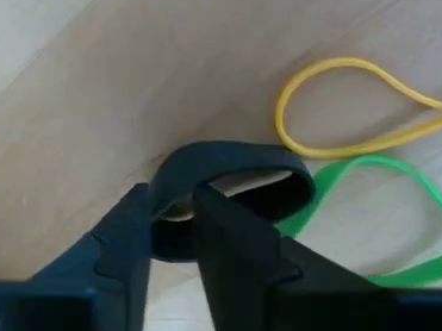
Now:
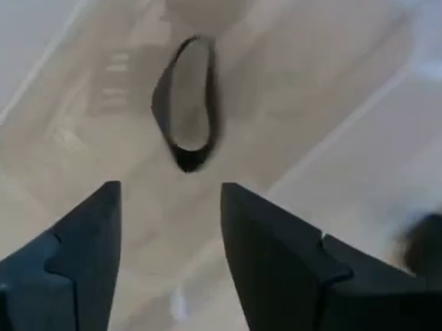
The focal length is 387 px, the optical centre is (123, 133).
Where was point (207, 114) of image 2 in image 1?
out of view
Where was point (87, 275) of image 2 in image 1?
on the gripper
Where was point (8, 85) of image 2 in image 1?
out of view
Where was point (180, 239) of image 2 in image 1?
out of view
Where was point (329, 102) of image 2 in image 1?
out of view
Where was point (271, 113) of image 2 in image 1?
out of view
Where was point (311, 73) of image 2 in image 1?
out of view
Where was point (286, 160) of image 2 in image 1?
out of view
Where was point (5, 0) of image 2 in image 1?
out of view
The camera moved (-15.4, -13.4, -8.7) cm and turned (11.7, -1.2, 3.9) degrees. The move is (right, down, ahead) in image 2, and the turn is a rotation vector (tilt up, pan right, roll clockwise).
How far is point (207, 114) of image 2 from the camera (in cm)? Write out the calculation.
Match in image 1: out of view, so can't triangulate
Depth ≈ 17.3 cm
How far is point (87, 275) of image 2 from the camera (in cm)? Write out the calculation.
Match in image 1: it moves with the camera, so can't triangulate
Depth ≈ 6.5 cm
